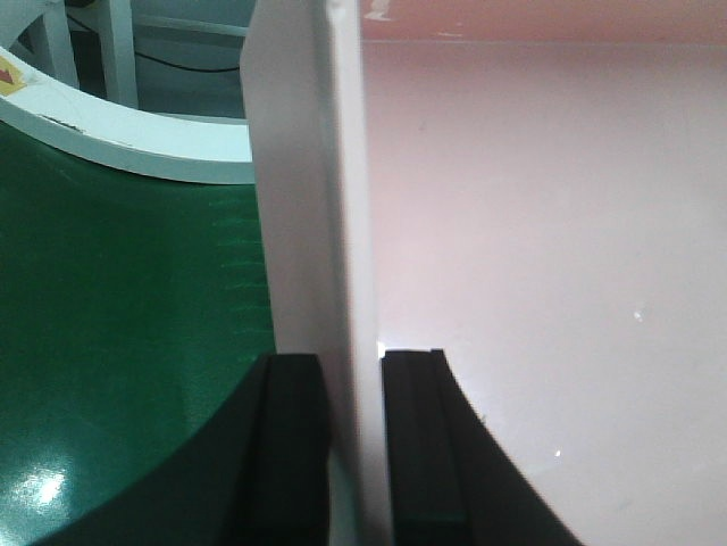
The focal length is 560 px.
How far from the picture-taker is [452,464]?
0.077 meters

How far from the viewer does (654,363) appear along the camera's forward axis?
0.753 ft

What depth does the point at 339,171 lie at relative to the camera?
0.092 metres

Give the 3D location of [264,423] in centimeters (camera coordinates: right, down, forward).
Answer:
(-1.4, 2.7, 8.8)

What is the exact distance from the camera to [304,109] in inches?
4.54

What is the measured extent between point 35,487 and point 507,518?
349 millimetres

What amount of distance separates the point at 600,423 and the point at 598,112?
0.413ft

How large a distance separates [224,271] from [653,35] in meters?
0.314

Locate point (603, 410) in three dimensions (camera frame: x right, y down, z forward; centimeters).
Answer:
(9.5, 6.1, 21.6)

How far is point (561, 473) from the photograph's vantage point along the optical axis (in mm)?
206

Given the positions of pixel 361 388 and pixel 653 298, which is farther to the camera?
pixel 653 298

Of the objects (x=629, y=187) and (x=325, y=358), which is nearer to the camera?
(x=325, y=358)

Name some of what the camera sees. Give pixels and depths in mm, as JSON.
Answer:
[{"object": "wall", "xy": [324, 228], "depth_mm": 106}]

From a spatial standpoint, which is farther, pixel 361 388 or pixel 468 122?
pixel 468 122

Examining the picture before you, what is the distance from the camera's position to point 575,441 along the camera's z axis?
0.688 ft

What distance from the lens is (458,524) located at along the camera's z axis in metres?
0.068

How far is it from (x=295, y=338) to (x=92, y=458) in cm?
26.3

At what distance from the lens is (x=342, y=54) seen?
86 millimetres
